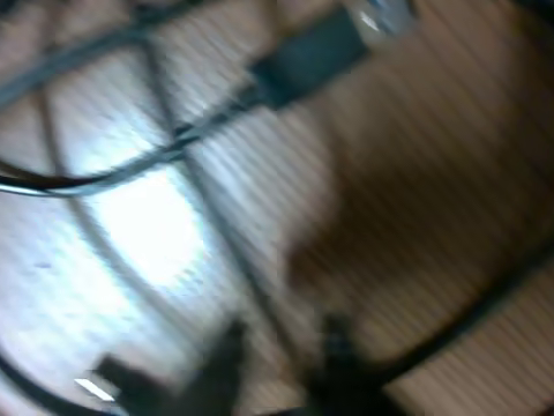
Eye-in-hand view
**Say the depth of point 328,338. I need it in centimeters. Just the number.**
11.8

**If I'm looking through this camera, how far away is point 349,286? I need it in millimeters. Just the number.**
112

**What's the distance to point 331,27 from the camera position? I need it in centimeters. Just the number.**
9.1

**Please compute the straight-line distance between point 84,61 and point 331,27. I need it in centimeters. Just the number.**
6.7

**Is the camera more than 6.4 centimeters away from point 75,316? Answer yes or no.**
Yes.

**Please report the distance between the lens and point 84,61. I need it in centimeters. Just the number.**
10.2

